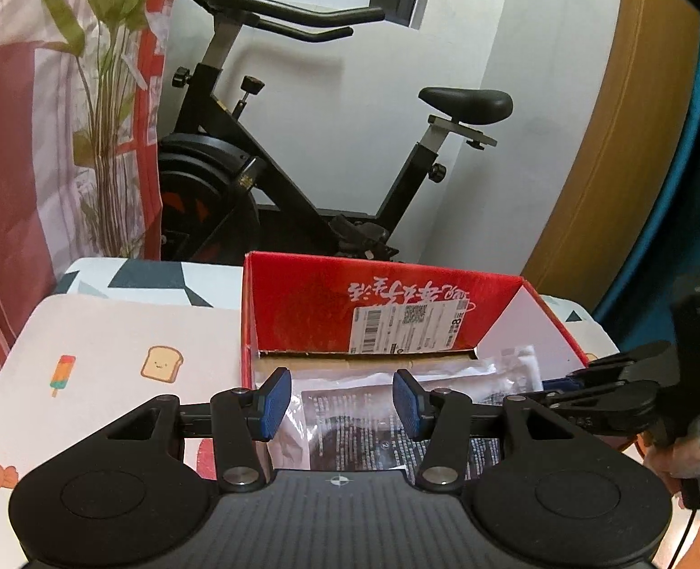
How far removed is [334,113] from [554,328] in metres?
0.932

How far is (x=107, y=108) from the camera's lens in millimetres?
365

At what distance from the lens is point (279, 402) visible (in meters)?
0.111

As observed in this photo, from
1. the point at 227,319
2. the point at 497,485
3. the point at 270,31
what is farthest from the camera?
the point at 270,31

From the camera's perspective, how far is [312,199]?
1.138 metres

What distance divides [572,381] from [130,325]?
0.457m

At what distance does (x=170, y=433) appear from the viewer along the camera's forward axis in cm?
6.8

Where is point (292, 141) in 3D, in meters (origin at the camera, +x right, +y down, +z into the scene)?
(-0.182, -0.463, 1.011)

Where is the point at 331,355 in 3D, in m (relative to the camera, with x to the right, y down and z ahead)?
(-0.020, 0.077, 0.359)

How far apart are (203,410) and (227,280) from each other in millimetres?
369

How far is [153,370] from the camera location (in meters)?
0.289

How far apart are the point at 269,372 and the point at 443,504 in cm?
29.4

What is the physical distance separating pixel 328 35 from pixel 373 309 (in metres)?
0.854

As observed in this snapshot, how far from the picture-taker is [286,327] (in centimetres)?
31.5

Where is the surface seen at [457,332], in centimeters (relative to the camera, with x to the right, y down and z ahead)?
(12.5, 5.5, 37.7)

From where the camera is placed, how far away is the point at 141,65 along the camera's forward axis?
418mm

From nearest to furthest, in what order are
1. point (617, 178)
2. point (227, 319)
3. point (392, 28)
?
point (227, 319) < point (617, 178) < point (392, 28)

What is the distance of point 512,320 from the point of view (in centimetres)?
36.3

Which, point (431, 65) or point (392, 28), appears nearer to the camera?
point (392, 28)

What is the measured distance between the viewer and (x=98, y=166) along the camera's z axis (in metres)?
0.393

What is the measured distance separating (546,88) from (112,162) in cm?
99.2

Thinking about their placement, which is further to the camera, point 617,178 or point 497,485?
point 617,178

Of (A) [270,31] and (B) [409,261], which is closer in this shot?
(A) [270,31]
